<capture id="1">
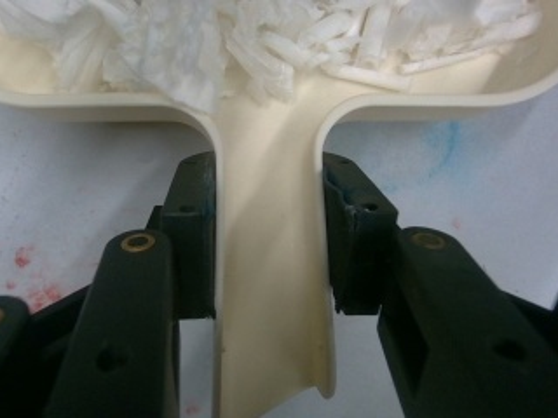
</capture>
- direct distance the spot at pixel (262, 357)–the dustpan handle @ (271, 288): 17 mm
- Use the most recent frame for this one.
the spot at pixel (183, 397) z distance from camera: 123 mm
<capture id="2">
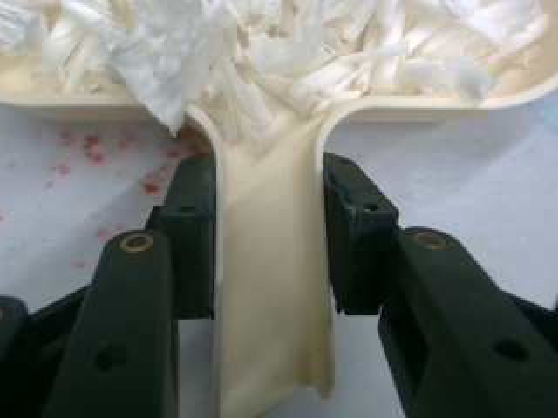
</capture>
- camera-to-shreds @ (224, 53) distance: 84 mm
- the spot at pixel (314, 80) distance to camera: 90 mm
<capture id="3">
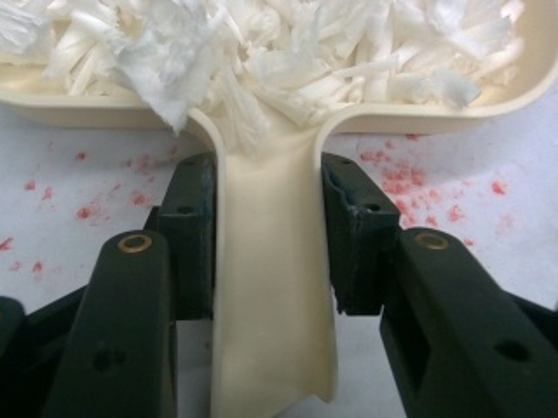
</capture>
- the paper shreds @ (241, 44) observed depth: 89 mm
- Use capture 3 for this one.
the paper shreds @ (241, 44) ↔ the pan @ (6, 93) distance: 54 mm
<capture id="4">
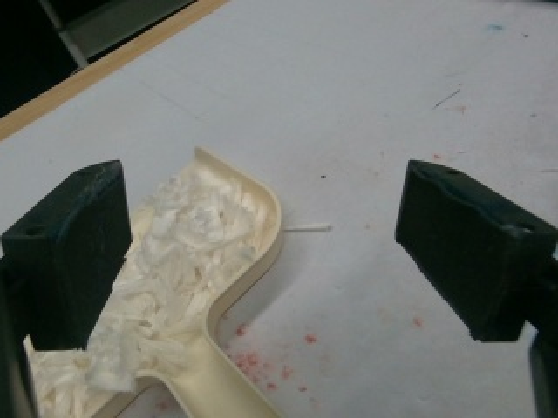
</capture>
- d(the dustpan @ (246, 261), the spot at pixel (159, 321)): 53 mm
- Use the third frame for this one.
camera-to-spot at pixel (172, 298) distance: 59 mm
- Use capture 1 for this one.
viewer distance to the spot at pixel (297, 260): 93 mm
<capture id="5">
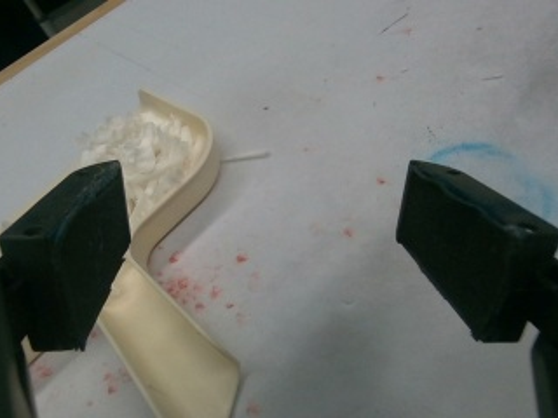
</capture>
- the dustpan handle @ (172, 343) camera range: 144 mm
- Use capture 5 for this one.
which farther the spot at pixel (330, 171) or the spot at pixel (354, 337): The spot at pixel (330, 171)
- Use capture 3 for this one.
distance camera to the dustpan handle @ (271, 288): 90 mm
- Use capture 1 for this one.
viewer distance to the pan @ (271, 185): 94 mm
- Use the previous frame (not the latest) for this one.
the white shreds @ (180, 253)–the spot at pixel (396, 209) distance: 113 mm
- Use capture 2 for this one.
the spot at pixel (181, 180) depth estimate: 78 mm
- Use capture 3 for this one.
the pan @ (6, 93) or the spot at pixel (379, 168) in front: The pan @ (6, 93)
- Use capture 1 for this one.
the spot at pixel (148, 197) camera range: 119 mm
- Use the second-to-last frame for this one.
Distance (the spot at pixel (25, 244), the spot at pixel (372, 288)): 147 mm
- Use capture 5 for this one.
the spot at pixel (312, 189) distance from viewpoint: 175 mm
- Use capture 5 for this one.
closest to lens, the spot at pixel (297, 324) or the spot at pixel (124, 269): The spot at pixel (297, 324)
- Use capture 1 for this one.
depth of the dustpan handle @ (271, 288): 92 mm
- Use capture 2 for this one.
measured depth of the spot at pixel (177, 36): 76 mm
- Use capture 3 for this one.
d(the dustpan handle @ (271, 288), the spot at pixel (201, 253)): 27 mm
